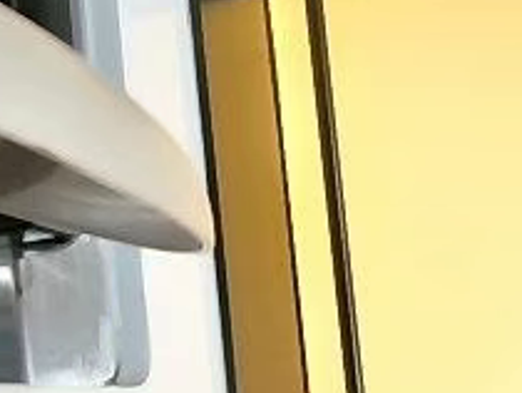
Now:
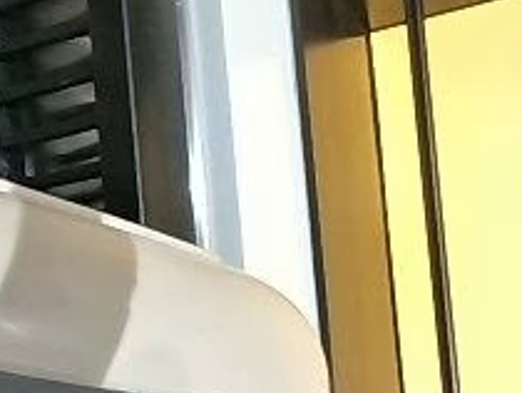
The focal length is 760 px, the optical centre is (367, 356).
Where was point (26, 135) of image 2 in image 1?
out of view
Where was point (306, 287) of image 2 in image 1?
[204, 220]
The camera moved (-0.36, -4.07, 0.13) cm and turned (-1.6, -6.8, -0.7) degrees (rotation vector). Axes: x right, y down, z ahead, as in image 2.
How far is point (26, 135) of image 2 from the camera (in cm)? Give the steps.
Match in image 1: out of view, so can't triangulate
Depth by eye ≈ 28.9 cm
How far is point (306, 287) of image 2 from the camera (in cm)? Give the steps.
Match in image 1: (204, 220)
Lens distortion: small
With the camera's turn undone = (204, 220) rotated by (1.6, 6.8, 0.7) degrees = (298, 199)
Parallax in y = 199 - 287 = -88 px
Pixels from centre = 199 - 356 = -157 px
Depth = (focal length * move down - pixels from centre * move ahead) / parallax = (760 * (-4.07) - (-157) * 0.13) / (-88) = (-3093.2 - (-20.41)) / (-88) = -3072.79 / (-88) = 34.9 cm
